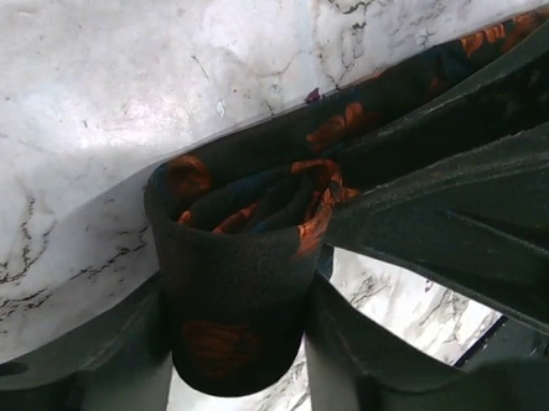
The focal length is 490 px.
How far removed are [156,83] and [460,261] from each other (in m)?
0.104

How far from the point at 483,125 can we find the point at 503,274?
0.048m

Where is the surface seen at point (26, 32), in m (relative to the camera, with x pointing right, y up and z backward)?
(-0.056, 0.039, -0.108)

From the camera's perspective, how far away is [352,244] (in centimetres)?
15.3

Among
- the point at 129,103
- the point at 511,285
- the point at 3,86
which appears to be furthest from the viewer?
the point at 511,285

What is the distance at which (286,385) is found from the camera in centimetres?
20.8

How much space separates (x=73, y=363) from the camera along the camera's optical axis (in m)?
0.075

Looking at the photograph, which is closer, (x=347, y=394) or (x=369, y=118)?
(x=347, y=394)

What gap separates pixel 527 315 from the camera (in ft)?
0.474

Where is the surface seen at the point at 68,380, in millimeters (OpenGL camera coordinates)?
(-28, -24, -65)

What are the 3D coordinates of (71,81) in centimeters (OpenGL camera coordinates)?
(-4.9, 3.0, -11.7)

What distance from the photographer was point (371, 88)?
0.179 m

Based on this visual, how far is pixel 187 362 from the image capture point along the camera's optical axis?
12.6 centimetres

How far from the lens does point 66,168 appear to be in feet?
0.401

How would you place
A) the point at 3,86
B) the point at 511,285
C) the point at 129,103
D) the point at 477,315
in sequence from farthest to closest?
the point at 477,315, the point at 511,285, the point at 129,103, the point at 3,86

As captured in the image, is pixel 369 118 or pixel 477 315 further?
pixel 477 315

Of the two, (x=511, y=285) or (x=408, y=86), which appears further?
(x=408, y=86)

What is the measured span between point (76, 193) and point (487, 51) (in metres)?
0.176

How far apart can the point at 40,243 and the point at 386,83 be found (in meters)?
0.130

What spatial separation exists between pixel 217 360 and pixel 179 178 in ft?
0.167

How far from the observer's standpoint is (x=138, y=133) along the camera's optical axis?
0.433 ft

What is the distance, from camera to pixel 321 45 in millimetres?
166

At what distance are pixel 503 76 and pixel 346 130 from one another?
0.052 meters
